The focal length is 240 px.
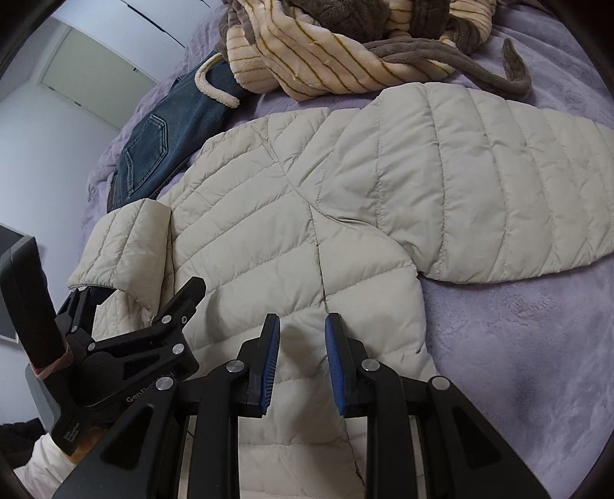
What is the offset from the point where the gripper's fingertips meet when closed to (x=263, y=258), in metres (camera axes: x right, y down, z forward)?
(-0.027, -0.039, 0.033)

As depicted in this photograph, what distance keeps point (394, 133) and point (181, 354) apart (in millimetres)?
188

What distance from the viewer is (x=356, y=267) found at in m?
0.12

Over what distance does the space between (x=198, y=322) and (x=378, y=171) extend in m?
0.17

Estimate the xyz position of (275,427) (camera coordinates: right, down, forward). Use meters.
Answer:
(-0.015, 0.096, 0.113)

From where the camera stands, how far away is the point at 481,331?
4.12 inches

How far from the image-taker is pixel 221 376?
6.8 centimetres

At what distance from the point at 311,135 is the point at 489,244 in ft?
0.55

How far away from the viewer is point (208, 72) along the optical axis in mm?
270

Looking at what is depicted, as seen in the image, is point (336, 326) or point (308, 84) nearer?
point (336, 326)

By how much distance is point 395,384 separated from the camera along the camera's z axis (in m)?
0.06

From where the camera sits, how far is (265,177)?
0.20 meters

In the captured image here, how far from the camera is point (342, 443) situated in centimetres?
9.3

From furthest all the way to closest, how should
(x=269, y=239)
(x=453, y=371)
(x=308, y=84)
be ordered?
(x=308, y=84), (x=269, y=239), (x=453, y=371)

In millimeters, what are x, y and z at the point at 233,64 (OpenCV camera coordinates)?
(-91, -265, 225)

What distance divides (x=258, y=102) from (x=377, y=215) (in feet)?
0.97

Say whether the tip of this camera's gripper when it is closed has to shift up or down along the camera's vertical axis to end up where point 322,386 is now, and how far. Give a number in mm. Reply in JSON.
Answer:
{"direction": "down", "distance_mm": 28}

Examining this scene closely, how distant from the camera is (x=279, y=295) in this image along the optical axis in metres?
0.14

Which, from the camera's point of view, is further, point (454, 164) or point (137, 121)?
point (137, 121)

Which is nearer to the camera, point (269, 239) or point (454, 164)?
point (454, 164)

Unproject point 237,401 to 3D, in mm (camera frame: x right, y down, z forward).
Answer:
(-20, 43, 61)

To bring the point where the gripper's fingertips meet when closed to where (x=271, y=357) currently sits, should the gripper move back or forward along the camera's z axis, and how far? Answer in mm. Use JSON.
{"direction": "back", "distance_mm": 44}

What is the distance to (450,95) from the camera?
11.9cm

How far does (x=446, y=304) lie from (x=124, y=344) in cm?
19.2

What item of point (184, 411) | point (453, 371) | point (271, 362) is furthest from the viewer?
point (453, 371)

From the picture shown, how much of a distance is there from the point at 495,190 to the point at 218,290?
0.677ft

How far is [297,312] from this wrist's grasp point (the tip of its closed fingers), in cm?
0.9
